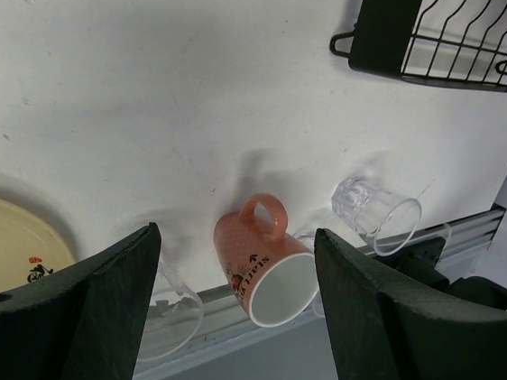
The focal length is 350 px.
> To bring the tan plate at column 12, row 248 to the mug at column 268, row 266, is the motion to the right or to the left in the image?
right
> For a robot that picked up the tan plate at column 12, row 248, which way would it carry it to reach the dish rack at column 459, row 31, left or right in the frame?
right
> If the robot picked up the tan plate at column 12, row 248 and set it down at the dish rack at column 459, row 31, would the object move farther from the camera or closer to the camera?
farther
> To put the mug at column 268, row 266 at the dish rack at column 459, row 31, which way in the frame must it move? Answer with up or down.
up
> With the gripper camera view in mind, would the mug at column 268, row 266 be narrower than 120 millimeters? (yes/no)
yes
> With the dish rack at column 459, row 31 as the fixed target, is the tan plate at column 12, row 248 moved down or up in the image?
up
